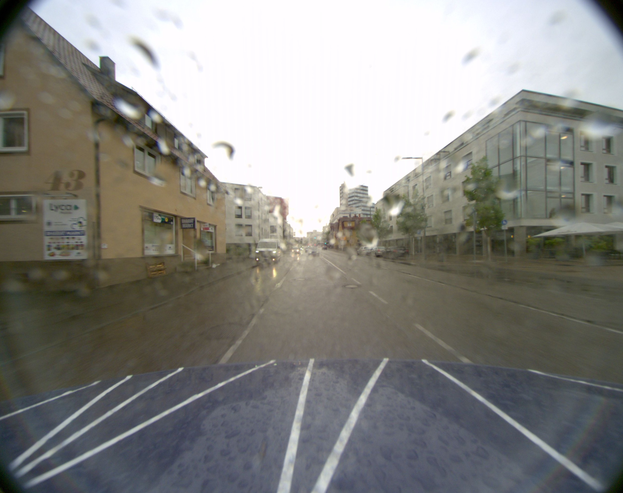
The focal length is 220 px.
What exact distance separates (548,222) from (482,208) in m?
7.87

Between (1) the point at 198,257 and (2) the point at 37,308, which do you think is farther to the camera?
(1) the point at 198,257

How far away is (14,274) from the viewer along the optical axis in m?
8.04

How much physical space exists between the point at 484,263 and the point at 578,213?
13547mm

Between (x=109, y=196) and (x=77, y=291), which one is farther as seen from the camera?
(x=109, y=196)

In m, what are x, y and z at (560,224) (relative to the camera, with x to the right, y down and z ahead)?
(23.15, -2.27, 20.46)

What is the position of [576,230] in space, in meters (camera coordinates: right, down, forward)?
(19.85, -1.35, 16.49)

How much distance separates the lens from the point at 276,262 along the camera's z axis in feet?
69.4

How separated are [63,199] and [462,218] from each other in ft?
109

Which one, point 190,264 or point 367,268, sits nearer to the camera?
point 190,264

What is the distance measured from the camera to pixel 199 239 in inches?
626

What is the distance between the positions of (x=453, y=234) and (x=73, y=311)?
35.4 meters

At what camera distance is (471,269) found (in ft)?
47.3

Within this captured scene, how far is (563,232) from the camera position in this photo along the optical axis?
17.0 metres

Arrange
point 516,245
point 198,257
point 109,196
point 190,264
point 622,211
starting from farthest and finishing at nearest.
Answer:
point 622,211
point 516,245
point 198,257
point 190,264
point 109,196

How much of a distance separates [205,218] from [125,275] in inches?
320

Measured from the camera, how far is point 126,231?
9.62m

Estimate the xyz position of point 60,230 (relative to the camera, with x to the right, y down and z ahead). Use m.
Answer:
(-9.25, -0.68, 8.02)

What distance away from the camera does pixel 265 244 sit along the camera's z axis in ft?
73.3

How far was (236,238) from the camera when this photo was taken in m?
33.7

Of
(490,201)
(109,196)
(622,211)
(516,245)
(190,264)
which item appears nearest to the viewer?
(109,196)

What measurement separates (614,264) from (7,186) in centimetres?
3252

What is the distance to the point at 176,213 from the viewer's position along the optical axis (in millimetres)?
13214
